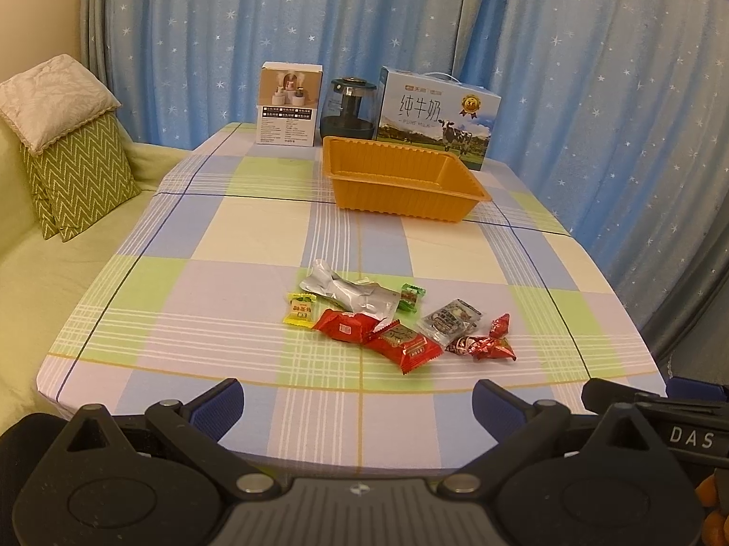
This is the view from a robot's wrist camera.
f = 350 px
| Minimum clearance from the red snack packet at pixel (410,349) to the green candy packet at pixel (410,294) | 4.2 centimetres |
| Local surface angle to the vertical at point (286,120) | 2° |
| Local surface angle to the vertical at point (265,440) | 90° |
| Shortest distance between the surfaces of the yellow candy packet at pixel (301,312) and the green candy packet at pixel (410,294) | 9.8 centimetres |
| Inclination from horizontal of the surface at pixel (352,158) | 81° |
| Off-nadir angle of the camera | 51° |
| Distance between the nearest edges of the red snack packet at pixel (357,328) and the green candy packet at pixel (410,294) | 5.2 centimetres |
